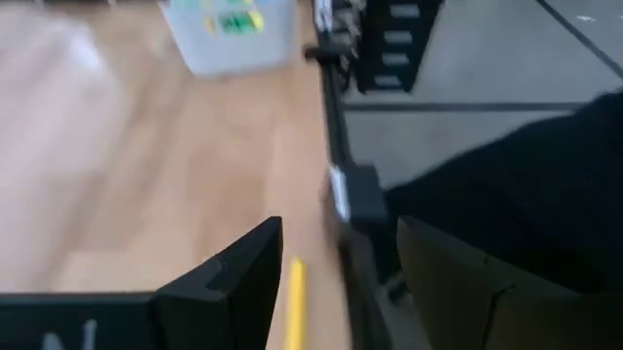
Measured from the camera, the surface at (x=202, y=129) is 31.5 cm away.
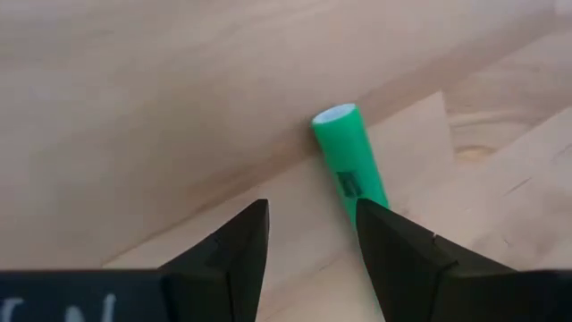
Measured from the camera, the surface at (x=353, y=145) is 10.7 cm away.
